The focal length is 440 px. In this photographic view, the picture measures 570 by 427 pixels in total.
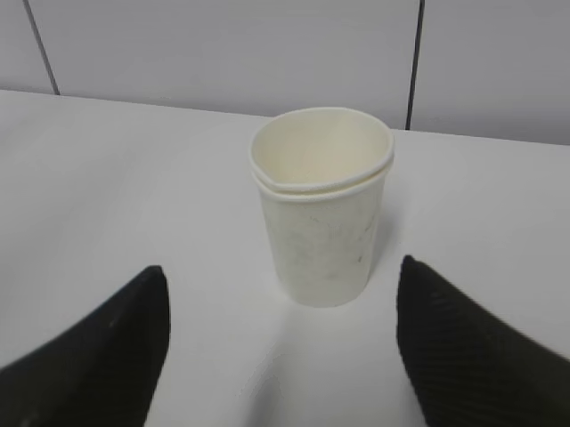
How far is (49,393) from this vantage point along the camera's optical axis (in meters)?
0.065

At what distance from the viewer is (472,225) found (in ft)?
0.931

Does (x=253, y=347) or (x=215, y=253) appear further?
(x=215, y=253)

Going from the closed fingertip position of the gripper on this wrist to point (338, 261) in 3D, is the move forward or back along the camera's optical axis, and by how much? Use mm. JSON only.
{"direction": "forward", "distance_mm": 92}

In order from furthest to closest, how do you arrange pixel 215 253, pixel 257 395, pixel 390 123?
pixel 390 123, pixel 215 253, pixel 257 395

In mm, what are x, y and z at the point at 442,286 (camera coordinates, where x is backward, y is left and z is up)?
(-102, -36, -21)

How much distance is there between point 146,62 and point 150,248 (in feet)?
0.817

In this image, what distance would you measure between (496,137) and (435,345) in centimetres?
34.3

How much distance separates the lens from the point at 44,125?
45.0 cm

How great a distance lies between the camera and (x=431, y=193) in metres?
0.315

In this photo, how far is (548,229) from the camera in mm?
275

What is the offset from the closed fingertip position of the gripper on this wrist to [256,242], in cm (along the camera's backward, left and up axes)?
(-16.2, 1.9, -0.4)

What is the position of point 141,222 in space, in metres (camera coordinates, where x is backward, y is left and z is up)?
(-0.308, 0.102, -0.018)

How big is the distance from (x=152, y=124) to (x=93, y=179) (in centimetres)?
9.8

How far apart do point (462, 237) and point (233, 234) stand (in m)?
0.146

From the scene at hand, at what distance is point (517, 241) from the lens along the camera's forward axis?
268mm

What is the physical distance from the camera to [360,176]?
0.596ft

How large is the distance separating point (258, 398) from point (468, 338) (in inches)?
5.53

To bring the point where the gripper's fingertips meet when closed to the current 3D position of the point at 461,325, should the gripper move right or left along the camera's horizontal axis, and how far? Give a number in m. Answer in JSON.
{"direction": "right", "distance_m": 0.035}

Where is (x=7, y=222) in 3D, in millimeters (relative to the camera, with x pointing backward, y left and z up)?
(-318, 202, -19)

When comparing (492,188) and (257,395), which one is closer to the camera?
(257,395)

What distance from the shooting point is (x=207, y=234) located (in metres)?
0.293

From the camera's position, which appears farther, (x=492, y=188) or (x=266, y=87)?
(x=266, y=87)

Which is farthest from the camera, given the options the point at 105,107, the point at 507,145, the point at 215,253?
the point at 105,107

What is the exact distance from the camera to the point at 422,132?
1.321ft

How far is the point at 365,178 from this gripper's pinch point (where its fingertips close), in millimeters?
79

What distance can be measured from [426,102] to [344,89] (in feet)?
0.241
